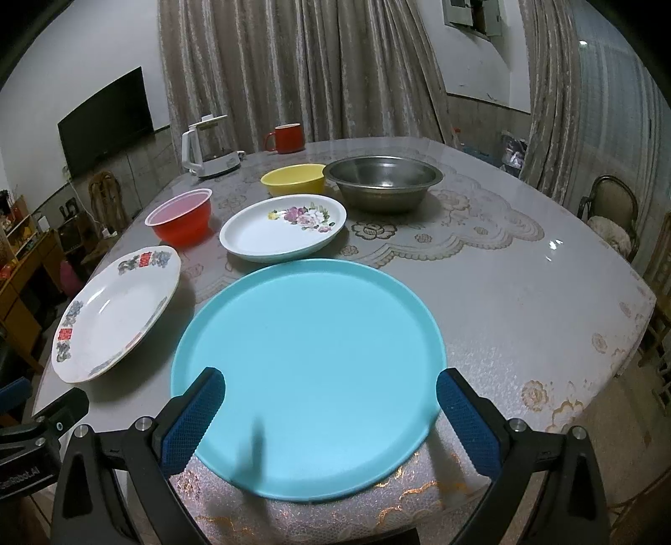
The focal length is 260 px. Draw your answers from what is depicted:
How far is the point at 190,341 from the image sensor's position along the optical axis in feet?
0.63

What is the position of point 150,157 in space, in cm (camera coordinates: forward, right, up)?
(145.8, -141.5, 105.6)

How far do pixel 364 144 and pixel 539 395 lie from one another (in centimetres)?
77.9

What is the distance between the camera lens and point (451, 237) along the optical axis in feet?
0.95

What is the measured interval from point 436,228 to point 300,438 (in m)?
0.29

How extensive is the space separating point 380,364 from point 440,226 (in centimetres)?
22.5

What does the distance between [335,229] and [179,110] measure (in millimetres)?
1911

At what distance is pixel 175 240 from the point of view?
315mm

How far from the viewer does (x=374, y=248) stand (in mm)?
283

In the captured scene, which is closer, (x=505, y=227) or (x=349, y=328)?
(x=349, y=328)

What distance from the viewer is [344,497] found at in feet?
0.38

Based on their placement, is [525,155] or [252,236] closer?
[252,236]

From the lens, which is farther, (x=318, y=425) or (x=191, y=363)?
(x=191, y=363)

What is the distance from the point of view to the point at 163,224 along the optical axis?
0.934ft

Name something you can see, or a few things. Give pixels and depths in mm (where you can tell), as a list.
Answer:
- table (524, 294): 212 mm
- white floral oval dish (285, 229): 321 mm
- yellow bowl (294, 179)
- steel bowl (384, 180)
- turquoise plate (310, 369): 177 mm
- white kettle (208, 147): 565 mm

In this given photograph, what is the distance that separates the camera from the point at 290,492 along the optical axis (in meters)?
0.11

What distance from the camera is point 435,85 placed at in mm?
1249

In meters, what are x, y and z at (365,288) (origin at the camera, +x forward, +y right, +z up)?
(0.230, 0.032, 0.003)
